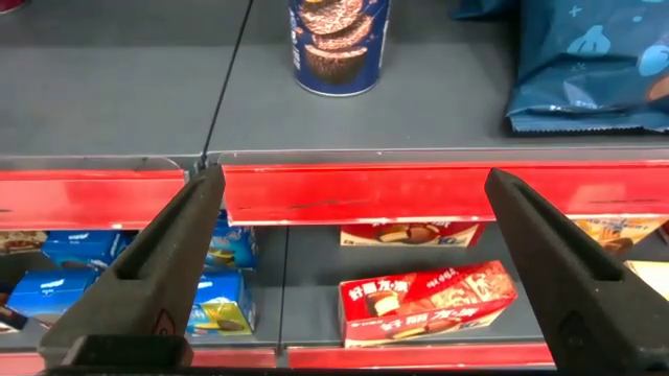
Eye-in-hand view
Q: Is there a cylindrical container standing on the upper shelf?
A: Yes, a cylindrical container is standing on the upper shelf.
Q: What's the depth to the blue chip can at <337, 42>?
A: 217 millimeters
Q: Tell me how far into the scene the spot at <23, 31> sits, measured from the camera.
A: 290 millimeters
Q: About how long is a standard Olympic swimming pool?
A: A standard Olympic swimming pool is about 50 metres long.
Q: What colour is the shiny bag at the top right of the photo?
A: The shiny bag is blue.
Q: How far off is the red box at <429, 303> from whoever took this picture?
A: 467 millimeters
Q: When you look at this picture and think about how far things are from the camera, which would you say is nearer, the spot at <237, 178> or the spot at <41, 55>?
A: the spot at <237, 178>
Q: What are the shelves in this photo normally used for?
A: Holding and displaying products
